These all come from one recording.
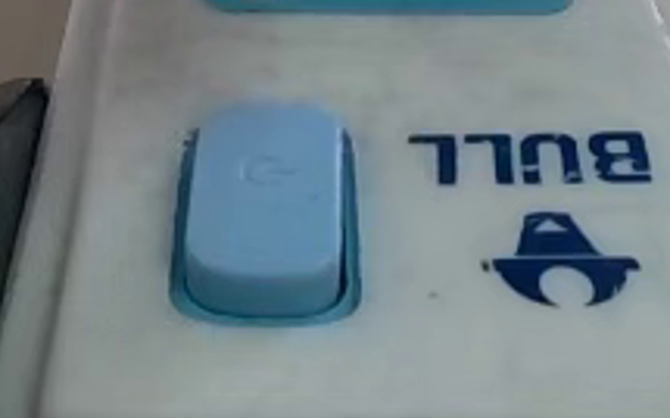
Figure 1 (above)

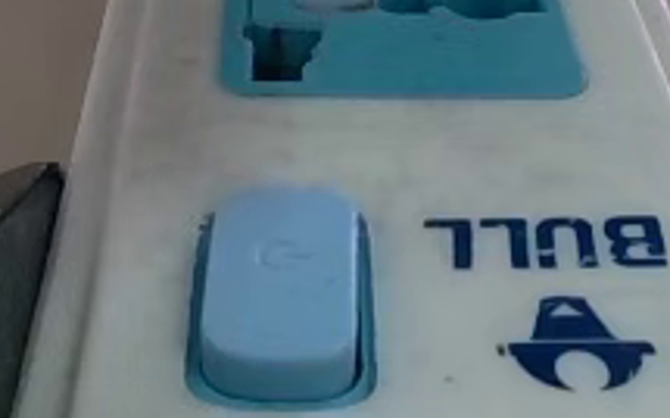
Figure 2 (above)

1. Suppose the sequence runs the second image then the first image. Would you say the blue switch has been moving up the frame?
Yes
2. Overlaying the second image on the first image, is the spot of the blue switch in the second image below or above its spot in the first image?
Below
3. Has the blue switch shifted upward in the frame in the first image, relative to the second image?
Yes
